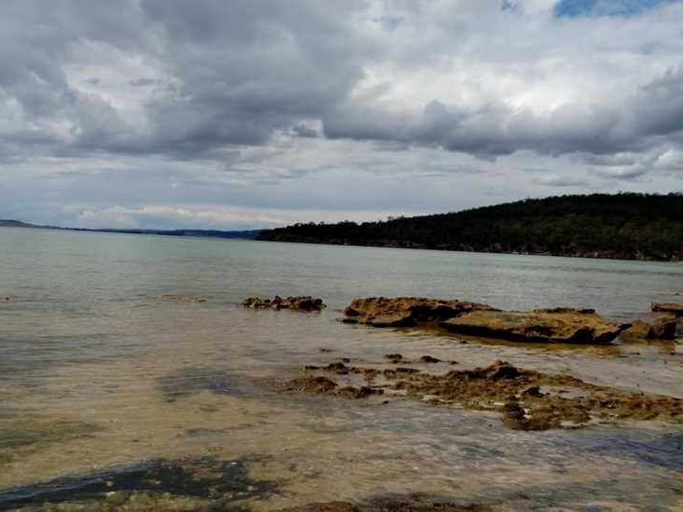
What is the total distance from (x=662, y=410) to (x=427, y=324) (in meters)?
15.8

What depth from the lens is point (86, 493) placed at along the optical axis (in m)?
7.72

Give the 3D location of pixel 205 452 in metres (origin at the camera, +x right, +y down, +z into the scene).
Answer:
(-2.21, 3.19, 9.46)

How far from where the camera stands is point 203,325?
25571 mm

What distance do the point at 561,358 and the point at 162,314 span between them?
1845 centimetres

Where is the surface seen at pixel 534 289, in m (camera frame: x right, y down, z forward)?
(19.47, 3.40, 59.15)

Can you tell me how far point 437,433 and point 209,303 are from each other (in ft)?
83.7

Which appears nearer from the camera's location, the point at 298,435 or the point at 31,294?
the point at 298,435

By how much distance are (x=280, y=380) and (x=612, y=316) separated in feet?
94.8

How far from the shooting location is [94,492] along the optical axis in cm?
775

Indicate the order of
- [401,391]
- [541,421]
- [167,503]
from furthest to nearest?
[401,391] → [541,421] → [167,503]

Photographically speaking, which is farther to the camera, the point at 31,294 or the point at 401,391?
the point at 31,294

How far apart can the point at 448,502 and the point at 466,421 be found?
4.08 m

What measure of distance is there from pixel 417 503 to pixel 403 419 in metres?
4.07

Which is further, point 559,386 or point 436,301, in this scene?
point 436,301

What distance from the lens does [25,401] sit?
12151 mm

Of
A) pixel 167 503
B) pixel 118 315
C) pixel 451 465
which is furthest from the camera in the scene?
pixel 118 315

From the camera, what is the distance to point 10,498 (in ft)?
24.6

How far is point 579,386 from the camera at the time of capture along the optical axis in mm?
15502

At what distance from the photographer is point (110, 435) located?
401 inches

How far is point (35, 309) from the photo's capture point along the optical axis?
27946 mm

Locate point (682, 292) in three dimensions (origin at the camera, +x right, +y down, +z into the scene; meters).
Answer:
(38.05, 4.08, 65.47)

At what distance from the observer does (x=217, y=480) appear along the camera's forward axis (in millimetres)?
8288
